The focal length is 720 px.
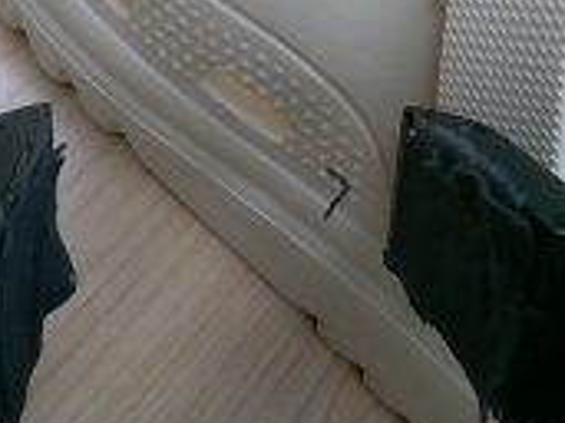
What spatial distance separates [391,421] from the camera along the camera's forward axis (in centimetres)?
17.3

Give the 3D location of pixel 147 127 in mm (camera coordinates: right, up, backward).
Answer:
(-27, 17, -142)

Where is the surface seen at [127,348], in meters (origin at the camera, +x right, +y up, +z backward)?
(-0.033, -0.029, -0.150)

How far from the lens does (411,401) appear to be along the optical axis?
15.9cm

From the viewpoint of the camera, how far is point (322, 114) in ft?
0.40

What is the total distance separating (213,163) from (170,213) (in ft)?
0.08

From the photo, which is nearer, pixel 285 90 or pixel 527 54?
pixel 527 54

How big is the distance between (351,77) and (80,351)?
0.08 meters

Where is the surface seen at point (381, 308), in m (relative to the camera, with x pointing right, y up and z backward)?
(0.017, -0.017, -0.133)

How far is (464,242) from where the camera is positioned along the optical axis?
0.09 m

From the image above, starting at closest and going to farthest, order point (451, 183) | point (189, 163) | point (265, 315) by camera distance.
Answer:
1. point (451, 183)
2. point (189, 163)
3. point (265, 315)

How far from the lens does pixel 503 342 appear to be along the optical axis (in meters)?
0.08

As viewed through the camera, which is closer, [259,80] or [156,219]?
[259,80]

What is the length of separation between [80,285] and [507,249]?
95 millimetres

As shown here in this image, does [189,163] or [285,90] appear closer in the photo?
[285,90]

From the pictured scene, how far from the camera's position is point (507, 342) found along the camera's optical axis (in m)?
0.08

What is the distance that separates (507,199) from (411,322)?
0.179 feet

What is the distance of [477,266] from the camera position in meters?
0.08

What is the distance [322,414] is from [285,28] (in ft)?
0.29

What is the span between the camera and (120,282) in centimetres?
15.2

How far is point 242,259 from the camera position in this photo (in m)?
0.17

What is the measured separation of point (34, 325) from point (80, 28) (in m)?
0.07

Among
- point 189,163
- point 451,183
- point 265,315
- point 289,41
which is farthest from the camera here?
point 265,315
